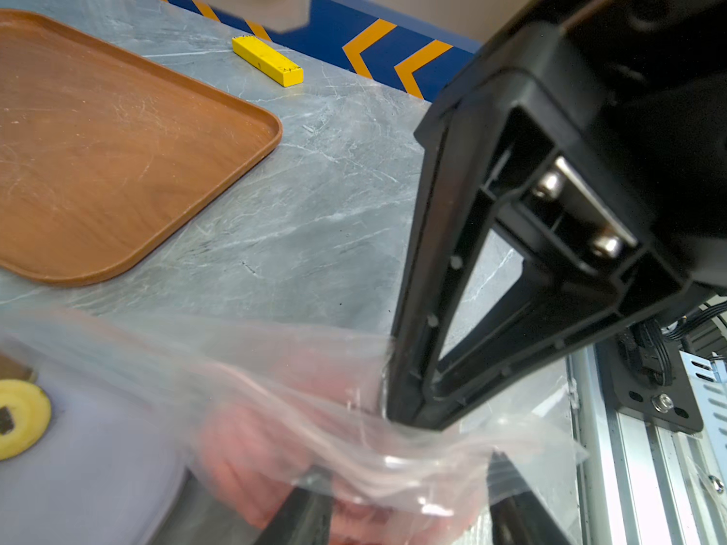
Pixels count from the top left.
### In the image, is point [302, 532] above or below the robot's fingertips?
Point [302, 532] appears below the robot's fingertips in the image.

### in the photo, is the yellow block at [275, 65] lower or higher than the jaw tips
The yellow block at [275, 65] is higher in the photo.

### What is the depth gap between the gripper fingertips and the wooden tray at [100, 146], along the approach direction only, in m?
That'd be 0.209 metres.

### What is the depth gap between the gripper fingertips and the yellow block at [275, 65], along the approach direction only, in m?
That'd be 0.376 metres.

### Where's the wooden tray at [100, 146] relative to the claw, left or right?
That's left.

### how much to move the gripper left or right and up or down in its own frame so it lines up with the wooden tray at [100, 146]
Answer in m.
The sideways and vertical offset from the gripper's axis to the wooden tray at [100, 146] is 0.242 metres left and 0.064 metres up.

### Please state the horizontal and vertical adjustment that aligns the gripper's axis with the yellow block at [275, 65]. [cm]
The gripper should go 15.6 centimetres left and 13.0 centimetres up.

